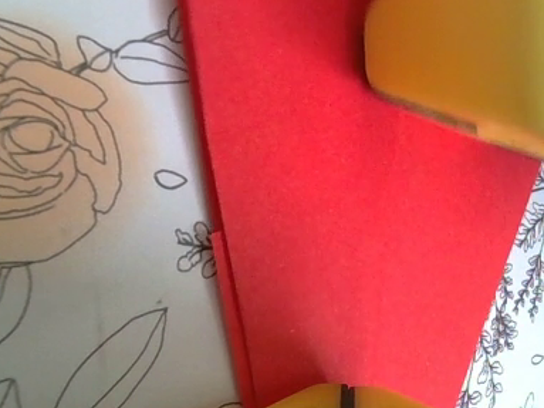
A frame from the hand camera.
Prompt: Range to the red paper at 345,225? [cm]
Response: 9.6 centimeters

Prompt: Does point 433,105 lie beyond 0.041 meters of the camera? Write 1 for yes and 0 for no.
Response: 1

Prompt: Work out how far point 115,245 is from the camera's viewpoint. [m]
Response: 0.077 meters

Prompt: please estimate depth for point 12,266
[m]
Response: 0.070 meters

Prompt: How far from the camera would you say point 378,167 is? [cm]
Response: 10.0 centimeters

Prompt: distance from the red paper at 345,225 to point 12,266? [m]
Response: 0.051 meters

